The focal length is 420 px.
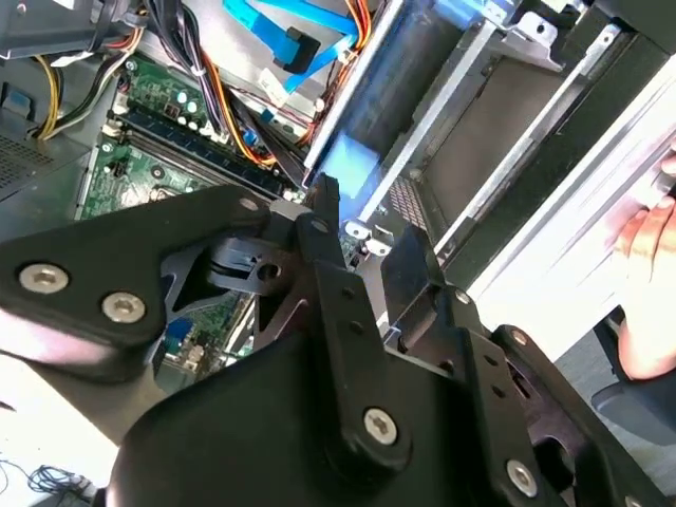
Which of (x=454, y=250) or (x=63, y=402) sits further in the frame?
(x=454, y=250)

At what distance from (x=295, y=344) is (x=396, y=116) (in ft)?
0.478

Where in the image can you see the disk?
(355, 160)

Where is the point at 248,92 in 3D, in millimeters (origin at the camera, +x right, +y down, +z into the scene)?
(-60, -107, 283)

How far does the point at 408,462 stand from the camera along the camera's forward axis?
6.3cm

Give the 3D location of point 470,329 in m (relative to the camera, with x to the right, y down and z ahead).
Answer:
(0.036, 0.021, 0.113)

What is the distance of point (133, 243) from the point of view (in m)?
0.080

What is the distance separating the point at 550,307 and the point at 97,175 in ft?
1.508

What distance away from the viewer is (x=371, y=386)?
72mm

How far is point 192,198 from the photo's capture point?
10.1 cm

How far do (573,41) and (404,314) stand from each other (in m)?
0.130

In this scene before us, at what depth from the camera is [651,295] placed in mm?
378

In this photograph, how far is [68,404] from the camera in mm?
61

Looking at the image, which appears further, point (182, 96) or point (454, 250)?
point (182, 96)

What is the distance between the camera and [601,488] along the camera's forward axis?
0.081 m

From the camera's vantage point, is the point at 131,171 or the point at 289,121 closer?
the point at 289,121

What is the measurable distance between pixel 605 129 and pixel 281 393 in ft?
0.590

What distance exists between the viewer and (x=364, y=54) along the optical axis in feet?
0.626
